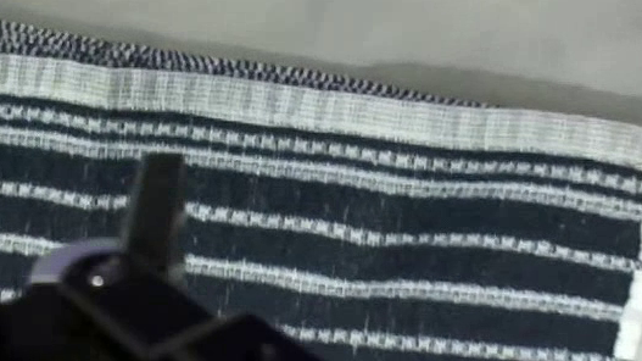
Any idea how far the point at column 260, row 235 is from the point at column 200, row 123 (inches)? Reply in plain English.
Looks like 1.7 inches.

Compute the depth of the point at column 546, row 149 in camera coordinates. I need it in inches. Reply in plain English.
That's 12.0 inches.

Estimate the true distance between the point at column 10, row 357 and the point at column 546, row 149. I need it in inches. Reply in plain English.
Approximately 9.0 inches.

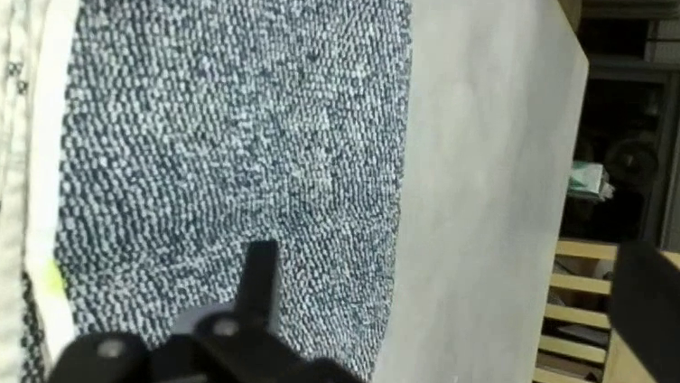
Any idea how far the point at column 322, row 304 is from the point at column 82, row 198 (inches)? Reply in plain English.
Looks like 6.3 inches.

Compute the depth of the point at column 396, row 78 in camera coordinates. I need it in inches. Reply in plain English.
That's 15.1 inches.

Estimate the true distance between the point at column 107, row 86 and the point at column 84, row 149. I need it in inches. Reply in plain English.
Approximately 0.8 inches.

